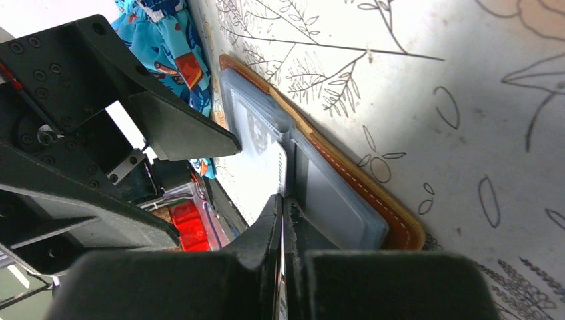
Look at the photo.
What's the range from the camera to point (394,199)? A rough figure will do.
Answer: 10 centimetres from the camera.
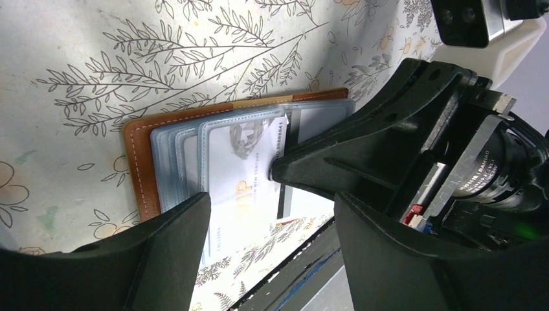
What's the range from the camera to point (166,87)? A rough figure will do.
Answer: 13 centimetres from the camera.
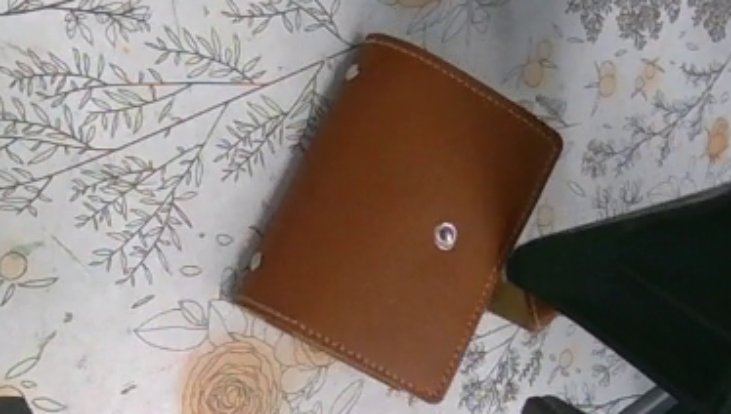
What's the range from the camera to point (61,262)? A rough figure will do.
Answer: 24 centimetres from the camera.
